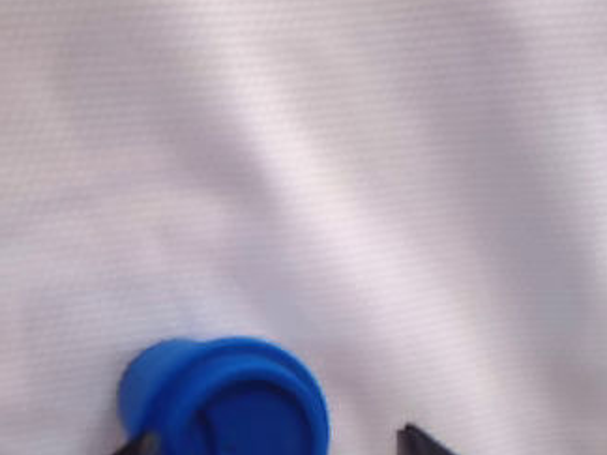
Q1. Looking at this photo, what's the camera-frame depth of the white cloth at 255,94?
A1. 17.6 cm

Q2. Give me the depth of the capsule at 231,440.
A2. 14.4 cm

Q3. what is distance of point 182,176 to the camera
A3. 17.5 cm

